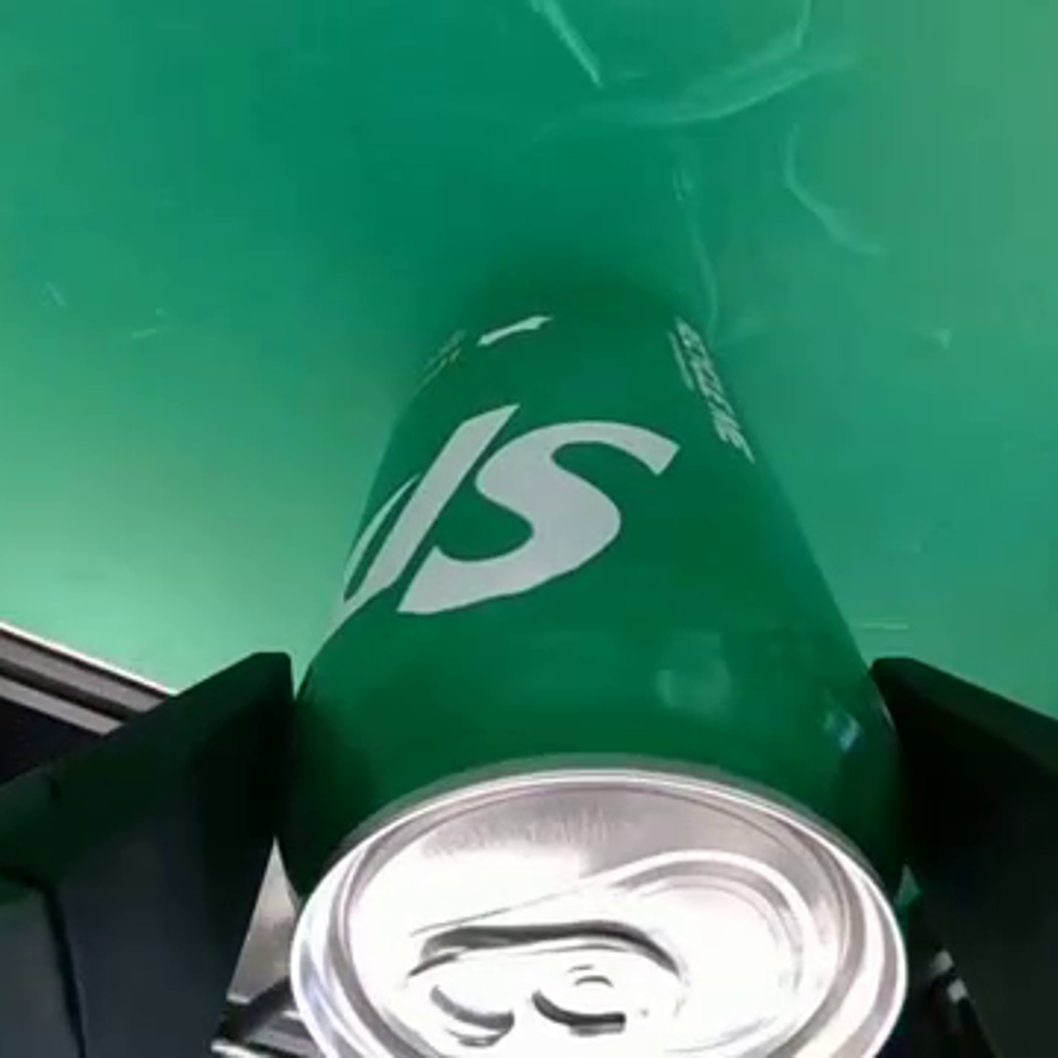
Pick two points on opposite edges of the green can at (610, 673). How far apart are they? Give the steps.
Actual span ≈ 5.5 cm
Endpoints: (307, 673), (868, 673)
Span in pixels = 868 - 307 = 561 px
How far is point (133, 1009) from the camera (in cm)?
7.3
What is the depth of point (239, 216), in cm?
17.1
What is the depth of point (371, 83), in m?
0.158
